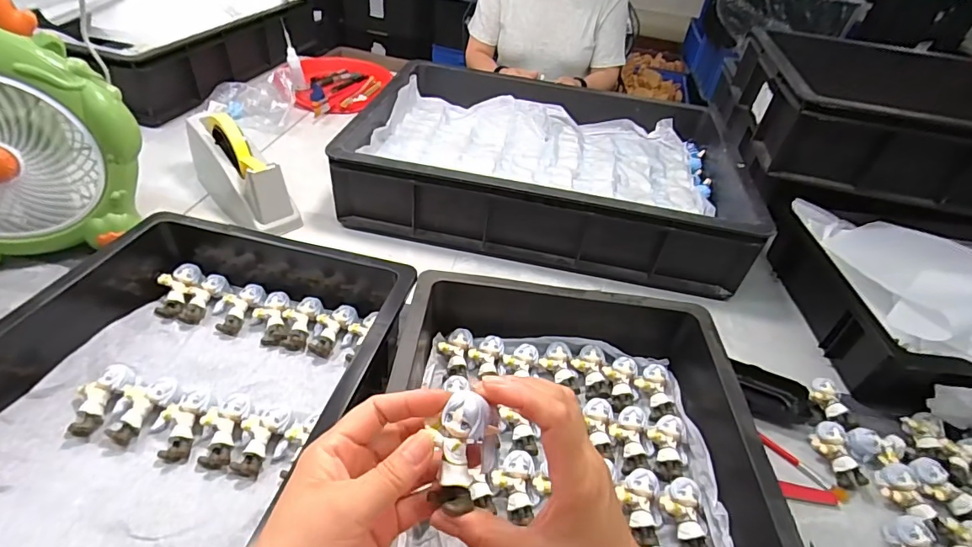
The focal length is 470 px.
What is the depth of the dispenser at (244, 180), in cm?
69.8
